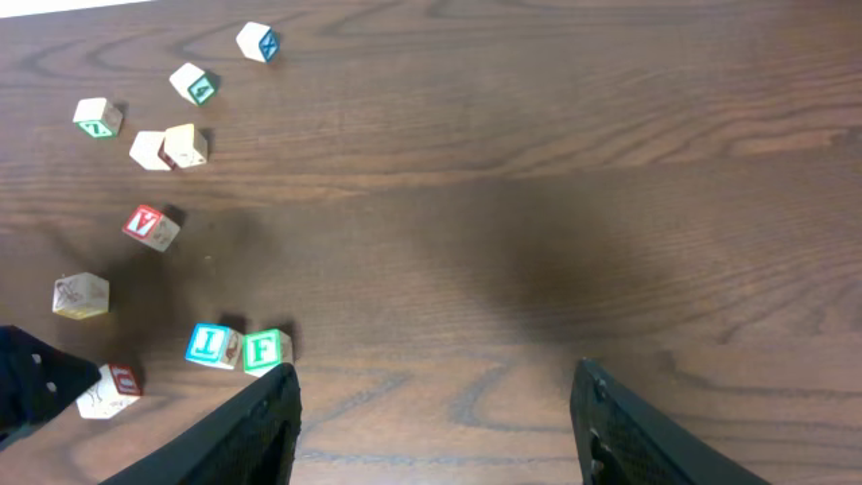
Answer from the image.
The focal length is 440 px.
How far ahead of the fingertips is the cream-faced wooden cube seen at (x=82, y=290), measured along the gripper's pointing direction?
26 centimeters

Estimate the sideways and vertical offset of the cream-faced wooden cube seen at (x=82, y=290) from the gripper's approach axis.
31 centimeters left / 13 centimeters down

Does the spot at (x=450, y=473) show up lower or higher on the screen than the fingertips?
lower

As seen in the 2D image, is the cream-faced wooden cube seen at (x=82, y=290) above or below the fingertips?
above

